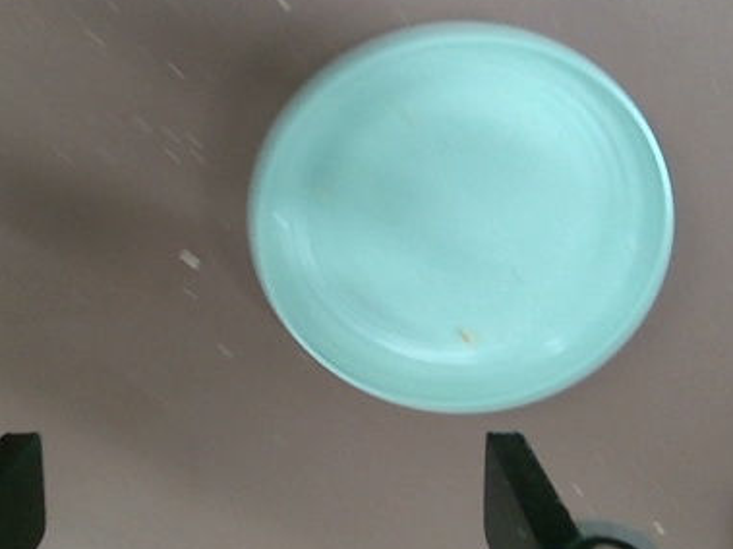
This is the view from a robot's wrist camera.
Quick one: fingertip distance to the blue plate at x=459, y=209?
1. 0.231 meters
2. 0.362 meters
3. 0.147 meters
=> 1
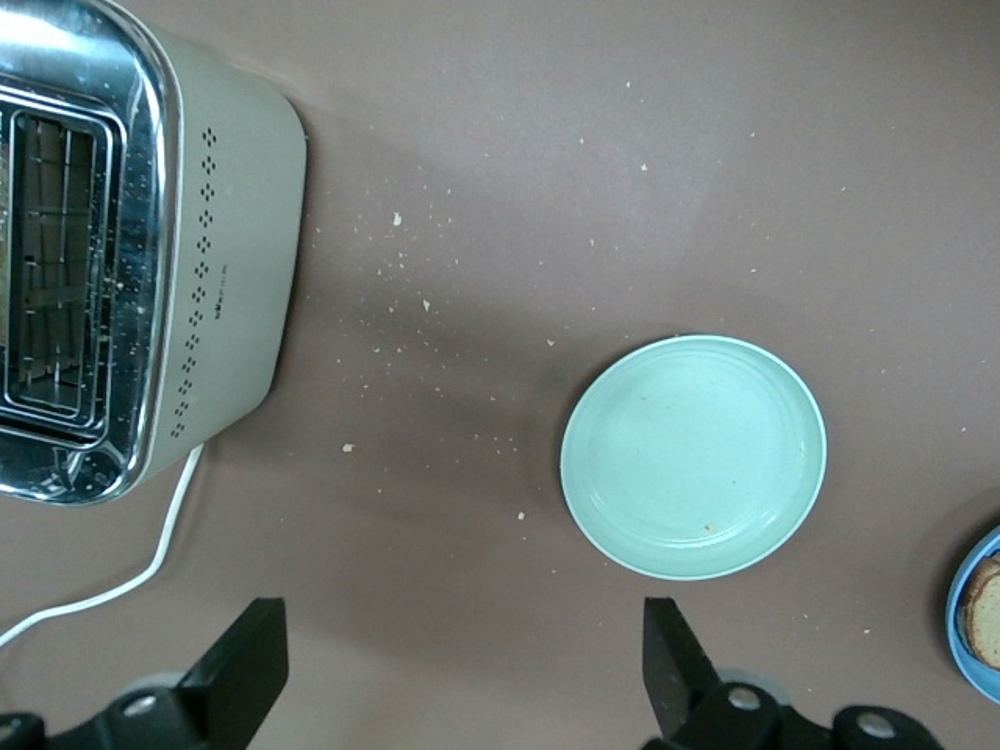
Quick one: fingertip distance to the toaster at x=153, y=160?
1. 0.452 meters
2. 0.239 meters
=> 2
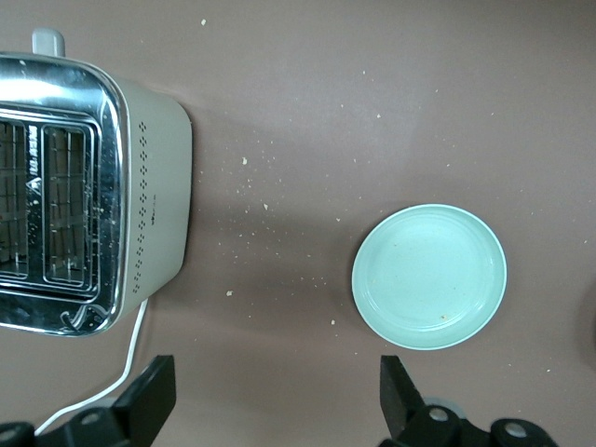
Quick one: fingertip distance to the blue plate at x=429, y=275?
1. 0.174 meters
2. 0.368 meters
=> 2
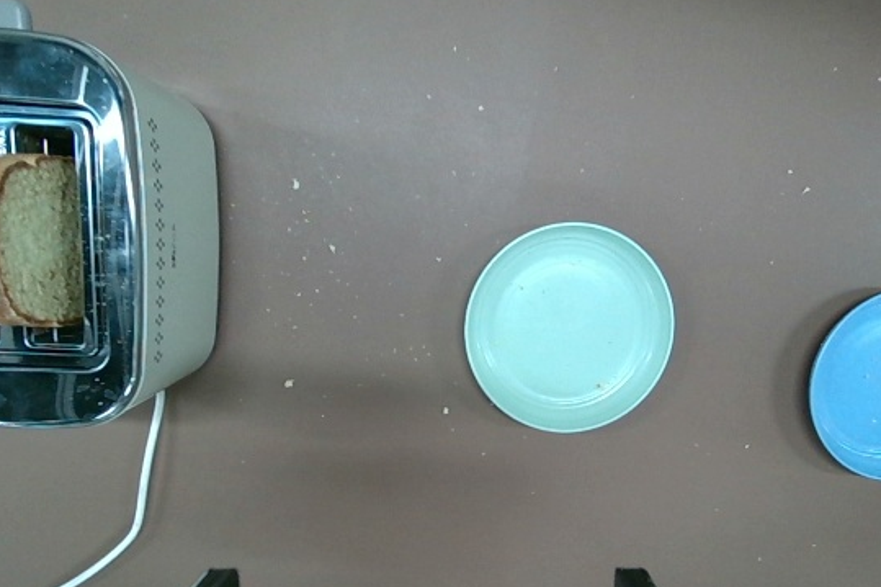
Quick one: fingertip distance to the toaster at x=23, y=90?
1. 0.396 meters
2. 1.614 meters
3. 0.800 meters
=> 1
